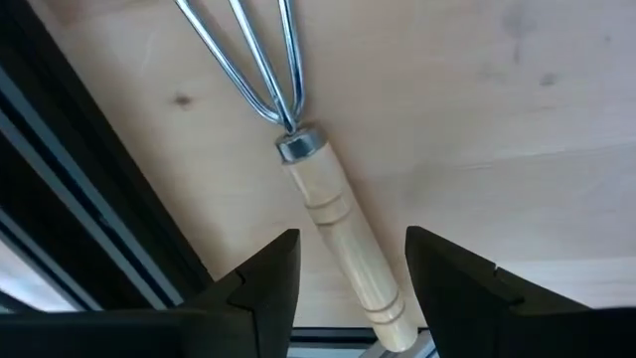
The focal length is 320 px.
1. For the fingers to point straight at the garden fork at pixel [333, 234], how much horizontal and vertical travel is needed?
Left 0.6 cm, up 0.1 cm
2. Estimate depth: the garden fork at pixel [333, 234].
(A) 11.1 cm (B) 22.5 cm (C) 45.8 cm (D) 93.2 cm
(A) 11.1 cm
